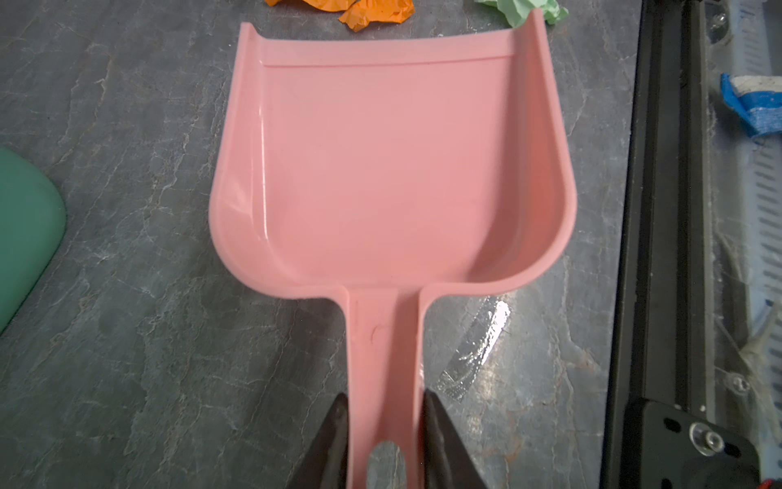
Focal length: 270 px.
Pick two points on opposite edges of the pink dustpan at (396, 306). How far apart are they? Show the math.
Physical span ≈ 16.8 cm
Edge pixels: (385, 40), (403, 452)
Apparent span = sqrt((403 - 385)^2 + (452 - 40)^2) = 412 px
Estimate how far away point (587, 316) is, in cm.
19.2
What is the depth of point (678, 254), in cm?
20.9
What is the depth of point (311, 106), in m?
0.137
